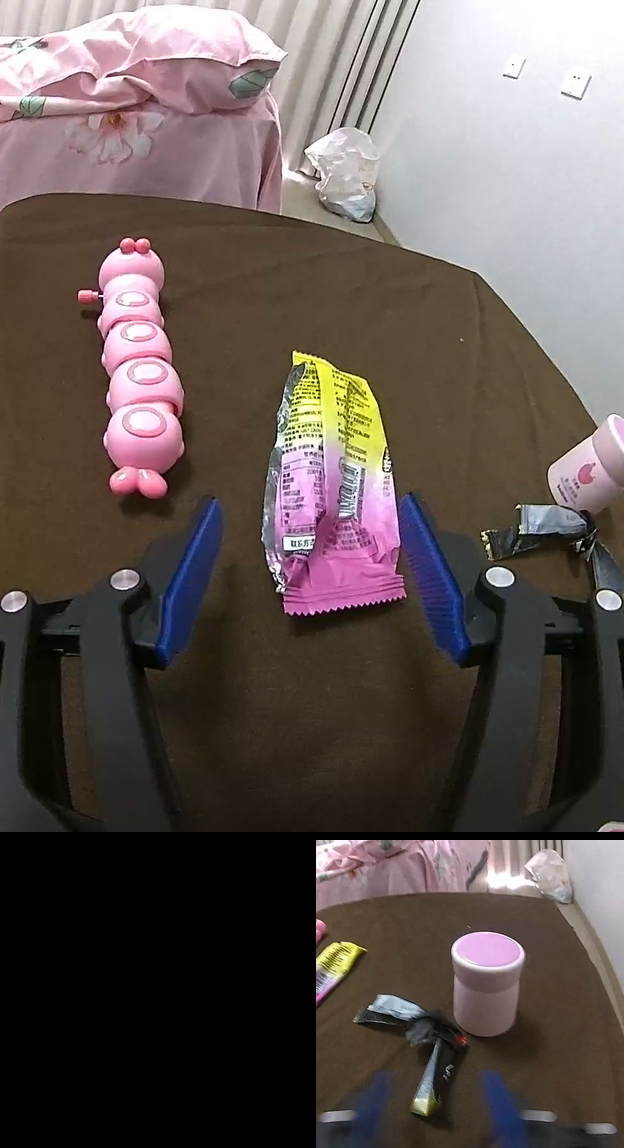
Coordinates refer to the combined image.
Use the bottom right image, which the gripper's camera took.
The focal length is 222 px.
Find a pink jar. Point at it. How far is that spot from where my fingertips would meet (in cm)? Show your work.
Where the fingertips would meet: at (438, 1079), depth ≈ 12.9 cm
Pink jar: at (487, 985), depth ≈ 13.6 cm
Ahead = object depth − fingertip depth = 13.6 − 12.9 = 0.7 cm
Right of the fingertips ≈ 3.1 cm
Down from the fingertips ≈ -5.7 cm
Total distance = √(ahead² + right² + down²) = √(0.7² + 3.1² + (-5.7)²) = 6.5 cm
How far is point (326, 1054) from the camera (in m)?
0.176
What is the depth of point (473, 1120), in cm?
13.0
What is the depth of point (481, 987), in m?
0.138
